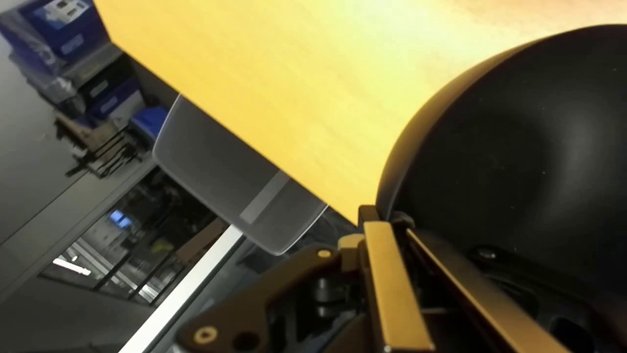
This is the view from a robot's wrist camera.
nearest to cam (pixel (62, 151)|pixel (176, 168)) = Pixel (176, 168).
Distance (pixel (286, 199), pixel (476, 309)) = 98.4 cm.
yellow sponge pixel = Can't see any yellow sponge.
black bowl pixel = (500, 162)
